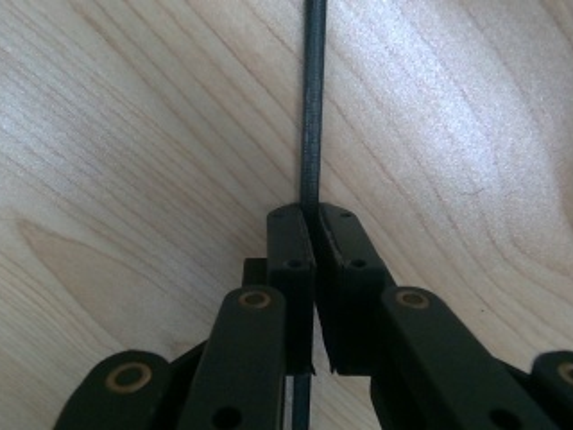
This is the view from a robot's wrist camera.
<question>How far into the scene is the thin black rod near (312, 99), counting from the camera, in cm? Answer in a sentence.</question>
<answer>The thin black rod near (312, 99) is at a depth of 9.6cm.</answer>
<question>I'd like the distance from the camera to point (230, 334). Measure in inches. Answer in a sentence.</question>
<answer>From the lens, point (230, 334) is about 2.4in away.</answer>
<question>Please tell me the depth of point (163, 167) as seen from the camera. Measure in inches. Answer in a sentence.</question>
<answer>The distance between the lens and point (163, 167) is 4.0in.</answer>
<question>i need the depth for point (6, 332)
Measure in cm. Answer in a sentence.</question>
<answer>The range from the camera to point (6, 332) is 11.8cm.</answer>
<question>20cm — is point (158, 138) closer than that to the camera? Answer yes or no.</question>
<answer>Yes.</answer>
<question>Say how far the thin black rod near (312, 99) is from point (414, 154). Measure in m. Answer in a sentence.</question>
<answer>Taking depth into account, the thin black rod near (312, 99) and point (414, 154) are 0.030m apart.</answer>
